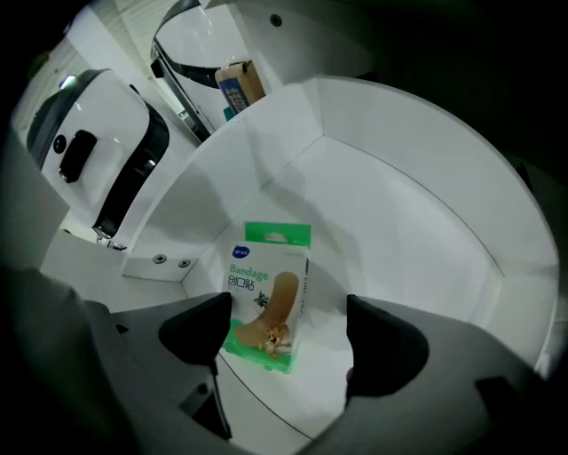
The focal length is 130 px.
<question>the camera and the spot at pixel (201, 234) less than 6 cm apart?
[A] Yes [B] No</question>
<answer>[B] No</answer>
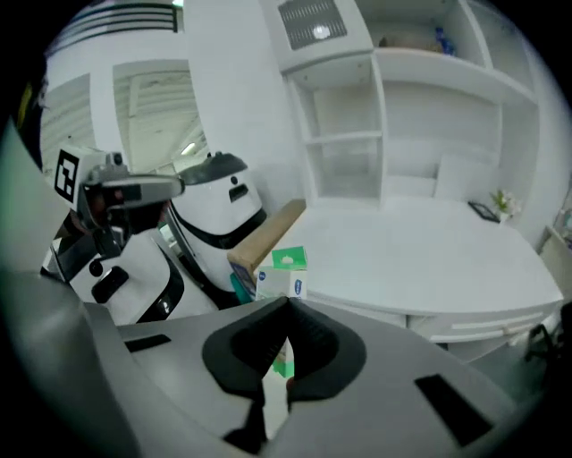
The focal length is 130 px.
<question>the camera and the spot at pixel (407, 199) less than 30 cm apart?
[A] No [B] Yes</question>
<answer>[A] No</answer>
